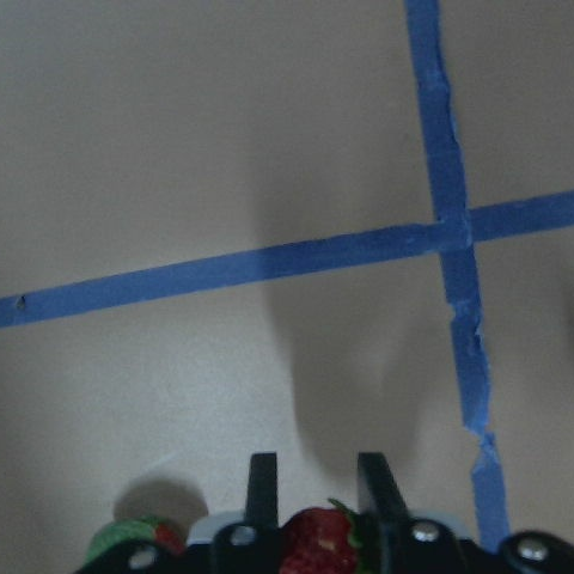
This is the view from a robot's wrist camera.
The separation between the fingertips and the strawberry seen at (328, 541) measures 3.0 centimeters.
